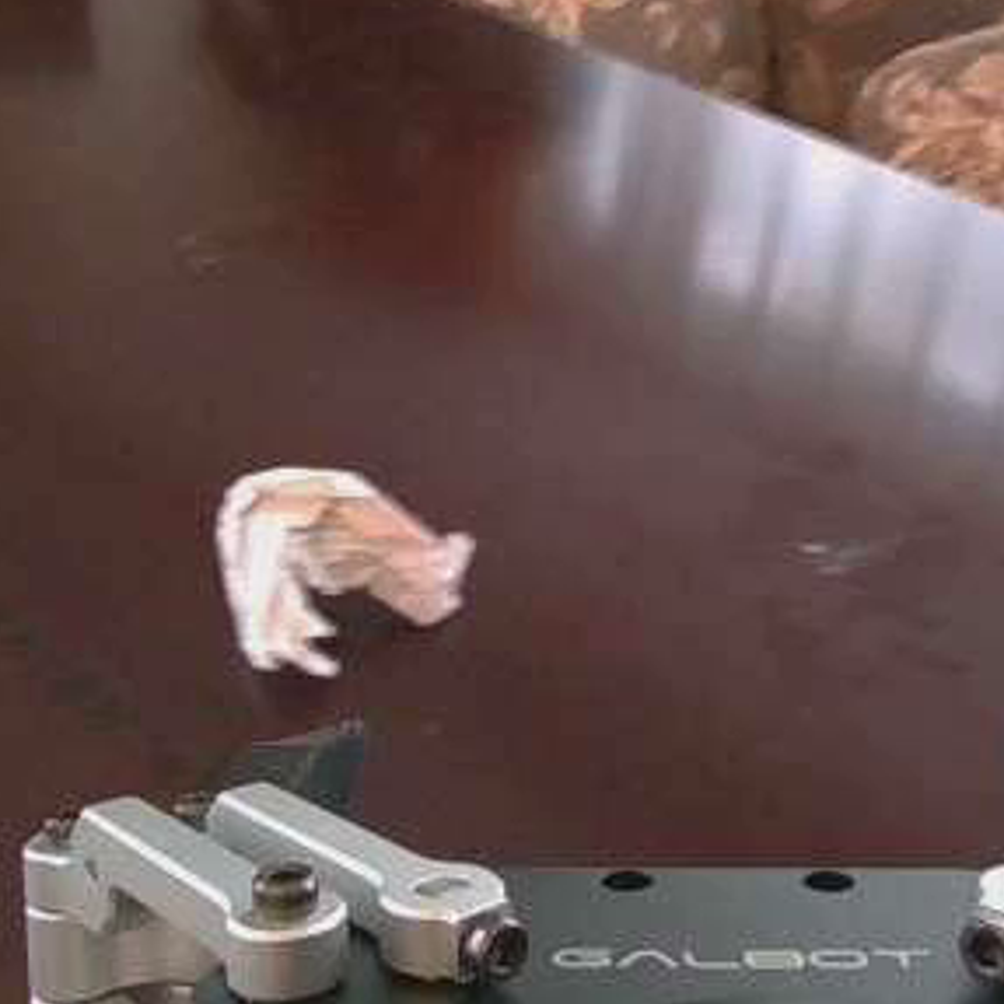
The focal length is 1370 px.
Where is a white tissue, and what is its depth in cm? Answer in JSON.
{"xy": [299, 529], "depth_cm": 29.8}
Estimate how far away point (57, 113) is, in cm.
49.6
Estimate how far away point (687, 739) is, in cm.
29.3
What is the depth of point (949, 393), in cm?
41.5
